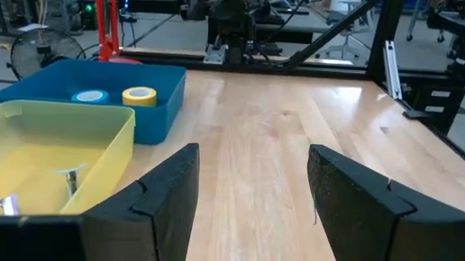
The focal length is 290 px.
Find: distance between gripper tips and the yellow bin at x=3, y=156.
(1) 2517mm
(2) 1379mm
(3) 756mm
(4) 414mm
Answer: (4)
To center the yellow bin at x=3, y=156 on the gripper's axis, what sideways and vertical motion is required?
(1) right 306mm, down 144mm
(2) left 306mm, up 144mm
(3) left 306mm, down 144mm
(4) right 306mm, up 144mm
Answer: (3)
